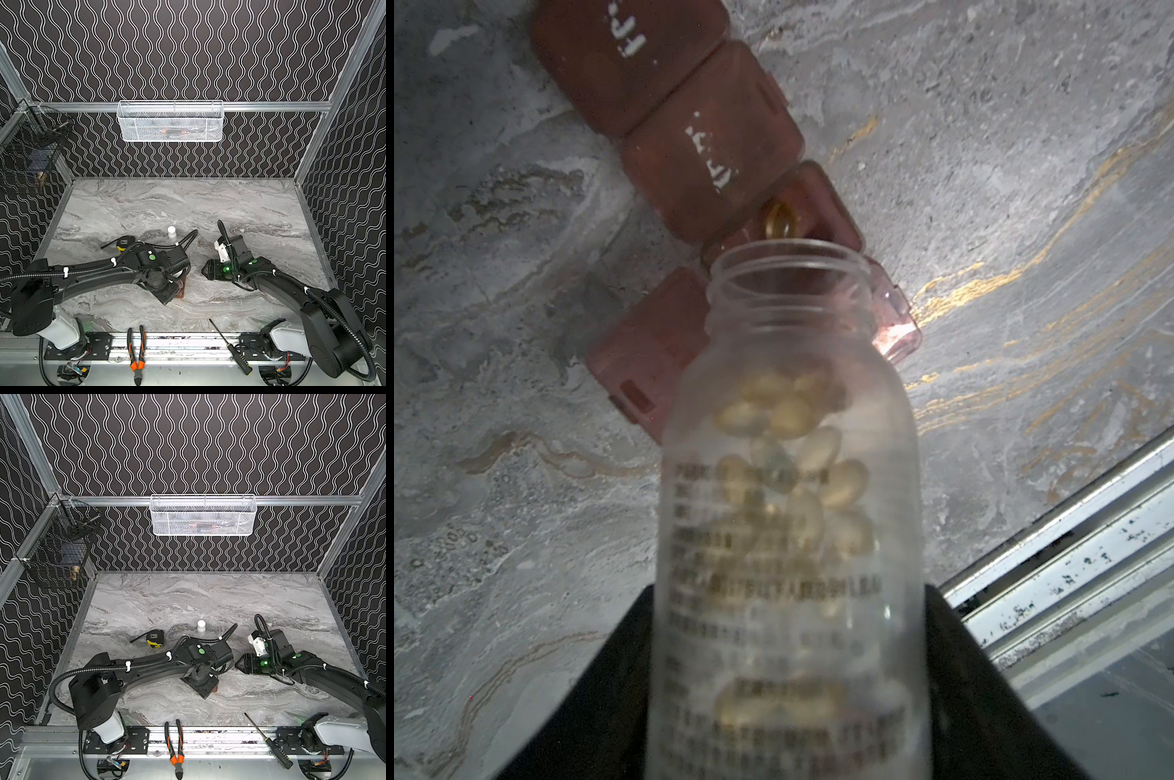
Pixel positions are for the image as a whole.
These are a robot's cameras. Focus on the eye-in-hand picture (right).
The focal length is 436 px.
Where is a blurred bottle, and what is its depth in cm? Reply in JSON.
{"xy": [790, 542], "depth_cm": 6.6}
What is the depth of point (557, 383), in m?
0.149
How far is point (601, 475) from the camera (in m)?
0.162
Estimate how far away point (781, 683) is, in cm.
6.2
